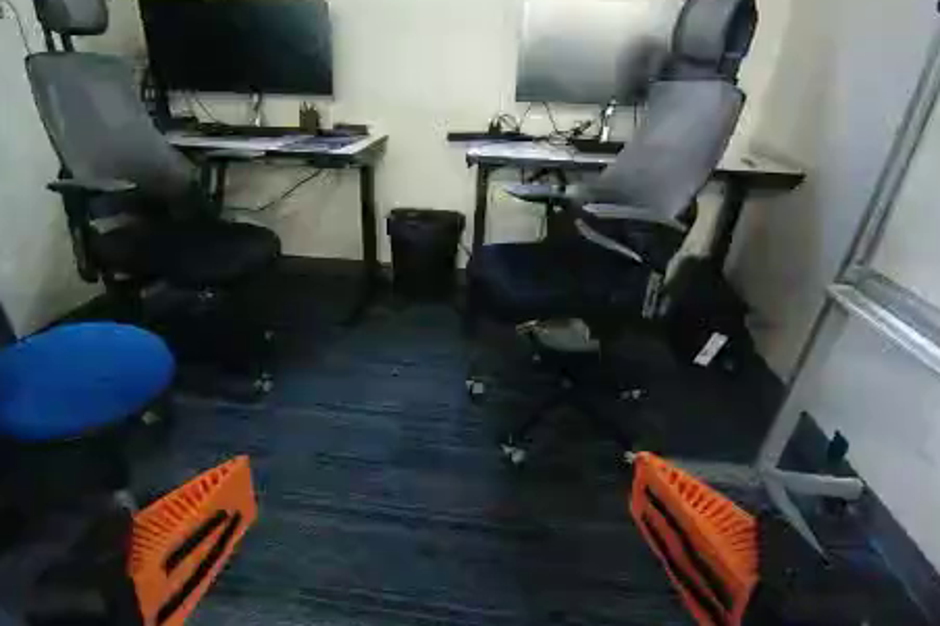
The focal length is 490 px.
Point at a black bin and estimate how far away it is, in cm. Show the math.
Position in the image: (423, 236)
Edge pixels: (426, 211), (426, 298)
Span in pixels = 298 - 211 = 87 px
True span ≈ 42.6 cm
Depth = focal length * true span / span in pixels = 490 * 42.6 / 87 = 239.9 cm
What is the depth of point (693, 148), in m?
1.212
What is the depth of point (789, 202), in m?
1.845
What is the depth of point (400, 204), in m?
2.562
